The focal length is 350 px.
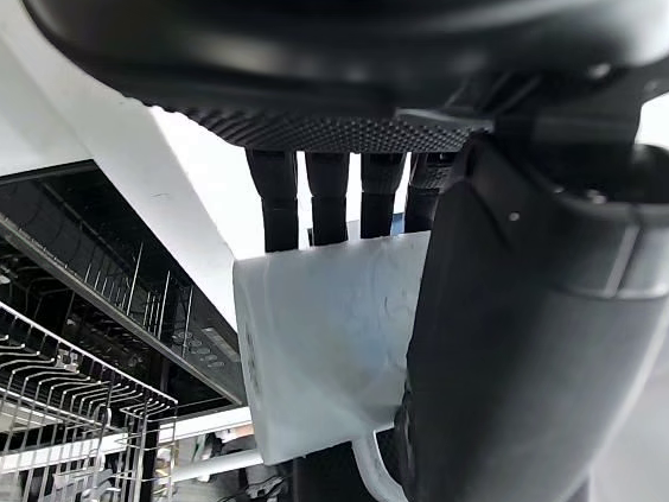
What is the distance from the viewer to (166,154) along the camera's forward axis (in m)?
0.196

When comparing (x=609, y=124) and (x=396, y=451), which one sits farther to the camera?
(x=396, y=451)

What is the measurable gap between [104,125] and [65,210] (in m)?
0.119

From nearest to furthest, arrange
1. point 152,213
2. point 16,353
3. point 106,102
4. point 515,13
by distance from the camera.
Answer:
point 515,13 < point 106,102 < point 152,213 < point 16,353

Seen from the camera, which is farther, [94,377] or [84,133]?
[94,377]

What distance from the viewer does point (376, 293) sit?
0.115 metres

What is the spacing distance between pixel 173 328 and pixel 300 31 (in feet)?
1.385

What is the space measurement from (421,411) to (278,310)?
0.188 ft

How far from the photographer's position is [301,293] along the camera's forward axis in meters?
0.114

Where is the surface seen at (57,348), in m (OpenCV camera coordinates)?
(-0.327, 0.115, 0.438)

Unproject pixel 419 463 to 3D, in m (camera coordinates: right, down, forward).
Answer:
(0.017, 0.042, 0.069)

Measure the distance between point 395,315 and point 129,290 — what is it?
315 millimetres

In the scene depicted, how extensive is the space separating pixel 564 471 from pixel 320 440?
68 mm

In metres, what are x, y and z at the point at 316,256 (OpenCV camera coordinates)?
(-0.006, 0.002, 0.120)

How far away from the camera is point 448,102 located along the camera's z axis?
0.162 feet

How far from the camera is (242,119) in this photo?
7.2cm

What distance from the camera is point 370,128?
0.072m

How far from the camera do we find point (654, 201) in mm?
41

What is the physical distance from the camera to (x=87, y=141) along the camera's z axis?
18.2 cm

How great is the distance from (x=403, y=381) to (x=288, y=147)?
0.074 meters

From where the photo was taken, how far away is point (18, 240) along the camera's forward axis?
0.917 feet

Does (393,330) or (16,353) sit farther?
(16,353)

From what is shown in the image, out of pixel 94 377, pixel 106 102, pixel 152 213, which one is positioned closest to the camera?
pixel 106 102
